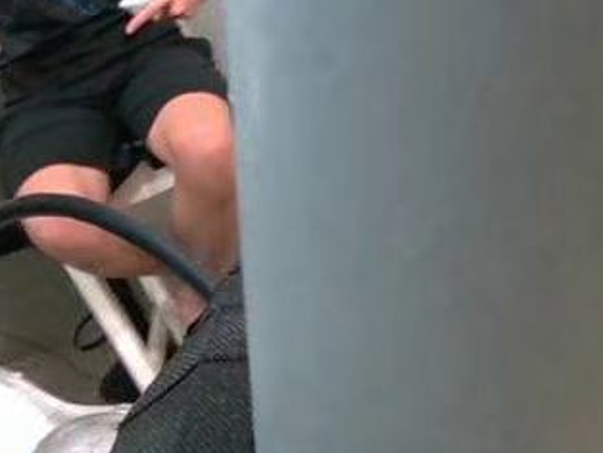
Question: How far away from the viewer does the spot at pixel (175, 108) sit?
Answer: 1288 millimetres.

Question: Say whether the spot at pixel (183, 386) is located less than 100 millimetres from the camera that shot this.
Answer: Yes.

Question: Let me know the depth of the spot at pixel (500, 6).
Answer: 40 millimetres.

